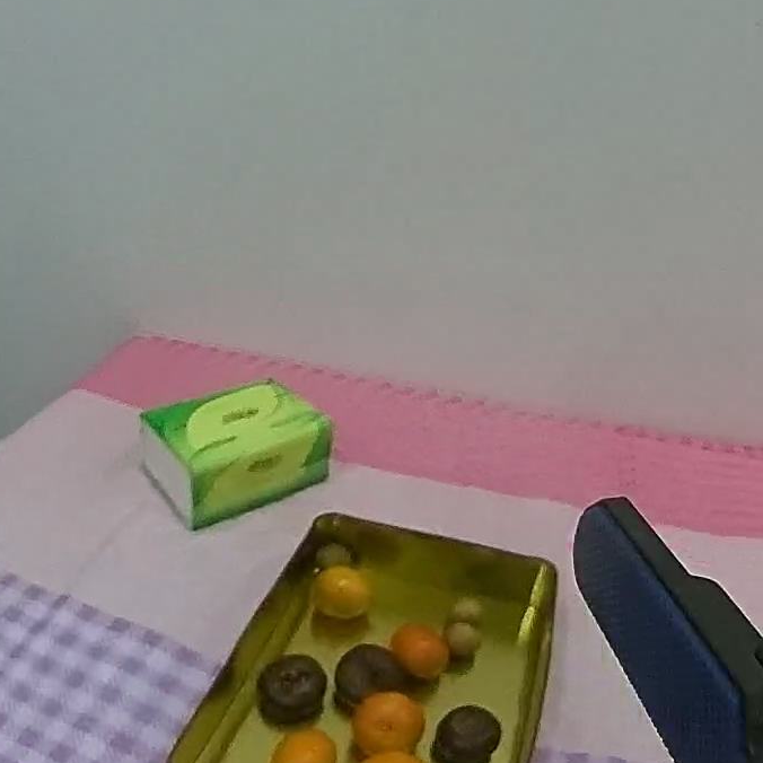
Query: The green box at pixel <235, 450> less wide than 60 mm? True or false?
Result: false
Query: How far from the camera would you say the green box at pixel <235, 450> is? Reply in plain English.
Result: Along the camera's viewing axis, the green box at pixel <235, 450> is 526 mm out.
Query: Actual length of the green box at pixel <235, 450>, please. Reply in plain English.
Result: The actual length of the green box at pixel <235, 450> is close to 155 mm.
